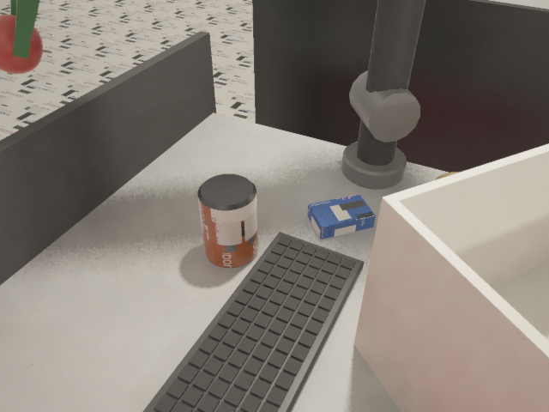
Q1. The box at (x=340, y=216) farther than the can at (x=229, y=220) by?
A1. 10 cm.

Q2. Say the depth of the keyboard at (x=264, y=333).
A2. 53 cm or so.

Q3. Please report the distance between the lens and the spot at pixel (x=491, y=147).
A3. Approximately 98 cm.

